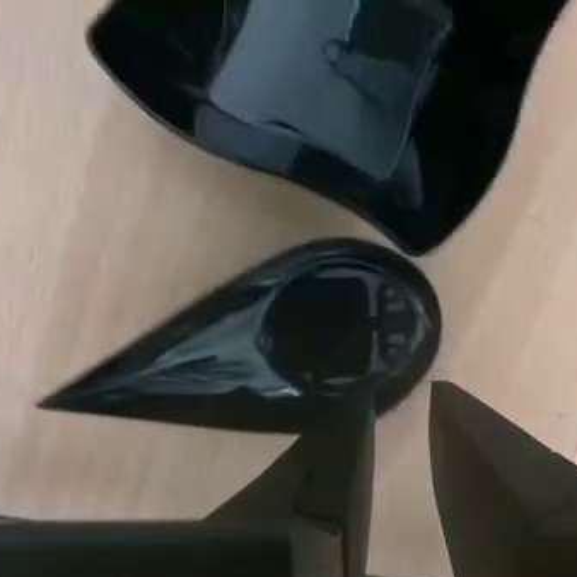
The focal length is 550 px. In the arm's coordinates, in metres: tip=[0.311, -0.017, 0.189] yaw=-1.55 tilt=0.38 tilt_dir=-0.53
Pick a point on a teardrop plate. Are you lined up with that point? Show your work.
Teardrop plate: pixel (273, 338)
Going straight down, the gripper lands at: (351, 368)
Offset right in the picture ~ -0.024 m
Offset up in the picture ~ 0.009 m
Picture right, in the arm's axes = (cos(yaw), sin(yaw)) = (cos(-1.55), sin(-1.55)) = (0.021, -1.000)
Picture up, in the arm's axes = (-sin(yaw), cos(yaw)) = (1.000, 0.021)
Move = offset right * picture right + offset up * picture up = -0.024 * (0.021, -1.000) + 0.009 * (1.000, 0.021) = (0.008, 0.024) m
Goal = tip + move = (0.311, -0.017) + (0.008, 0.024) = (0.319, 0.007) m
Length of the move = sqrt(0.008**2 + 0.024**2) = 0.025 m
Lined up (within 0.02 m)? 0.025 >= 0.02, so no
